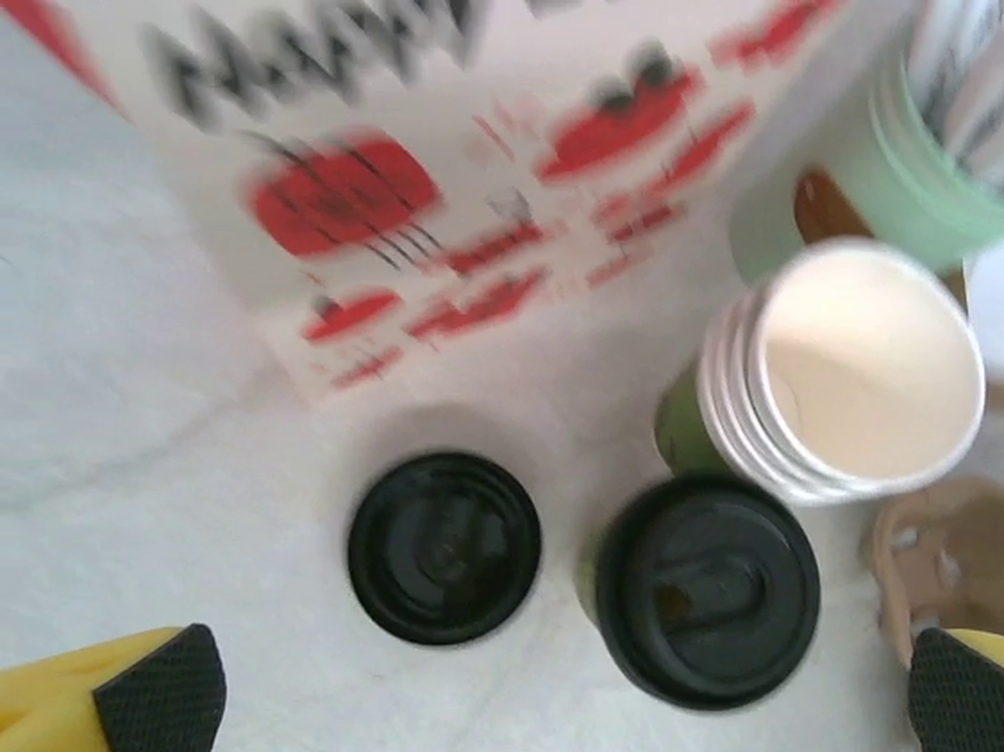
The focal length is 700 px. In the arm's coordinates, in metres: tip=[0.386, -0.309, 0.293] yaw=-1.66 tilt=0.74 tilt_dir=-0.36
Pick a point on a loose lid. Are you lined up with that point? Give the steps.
Loose lid: at (443, 547)
Where the gripper would land if it went straight down: (440, 606)
Offset right in the picture ≈ 0.000 m
Offset up in the picture ≈ 0.028 m
Picture right, in the arm's axes = (cos(yaw), sin(yaw)) = (cos(-1.66), sin(-1.66)) = (-0.089, -0.996)
Picture up, in the arm's axes = (-sin(yaw), cos(yaw)) = (0.996, -0.089)
Move = offset right * picture right + offset up * picture up = 0.000 * (-0.089, -0.996) + 0.028 * (0.996, -0.089) = (0.028, -0.002) m
New position = tip + move = (0.386, -0.309) + (0.028, -0.002) = (0.414, -0.311) m
Length of the move = sqrt(0.028^2 + (-0.002)^2) = 0.028 m
Lined up (within 0.02 m)? 0.028 >= 0.02, so no
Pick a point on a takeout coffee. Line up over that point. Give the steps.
Takeout coffee: at (706, 588)
Where the gripper would land if it went straight down: (440, 606)
Offset right in the picture ≈ 0.089 m
Offset up in the picture ≈ 0.009 m
Picture right, in the arm's axes = (cos(yaw), sin(yaw)) = (cos(-1.66), sin(-1.66)) = (-0.089, -0.996)
Picture up, in the arm's axes = (-sin(yaw), cos(yaw)) = (0.996, -0.089)
Move = offset right * picture right + offset up * picture up = 0.089 * (-0.089, -0.996) + 0.009 * (0.996, -0.089) = (0.001, -0.089) m
New position = tip + move = (0.386, -0.309) + (0.001, -0.089) = (0.387, -0.398) m
Length of the move = sqrt(0.001^2 + (-0.089)^2) = 0.089 m
Lined up already (within 0.02 m)? 0.089 >= 0.02, so no
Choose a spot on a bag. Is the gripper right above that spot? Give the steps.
Bag: at (447, 168)
Where the gripper would land if it went straight down: (440, 606)
Offset right in the picture ≈ -0.014 m
Offset up in the picture ≈ 0.121 m
Picture right, in the arm's axes = (cos(yaw), sin(yaw)) = (cos(-1.66), sin(-1.66)) = (-0.089, -0.996)
Picture up, in the arm's axes = (-sin(yaw), cos(yaw)) = (0.996, -0.089)
Move = offset right * picture right + offset up * picture up = -0.014 * (-0.089, -0.996) + 0.121 * (0.996, -0.089) = (0.122, 0.003) m
New position = tip + move = (0.386, -0.309) + (0.122, 0.003) = (0.508, -0.306) m
Length of the move = sqrt(0.122^2 + 0.003^2) = 0.122 m
Lined up (within 0.02 m)? 0.122 >= 0.02, so no
